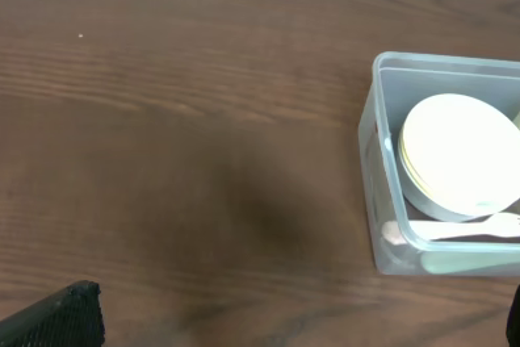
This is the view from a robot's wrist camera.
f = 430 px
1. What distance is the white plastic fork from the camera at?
About 41.0 cm
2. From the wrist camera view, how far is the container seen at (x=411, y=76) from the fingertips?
About 33.3 cm
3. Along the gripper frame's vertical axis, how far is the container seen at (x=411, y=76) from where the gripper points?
Down 3.7 cm
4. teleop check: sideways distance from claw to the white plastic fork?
Right 19.8 cm
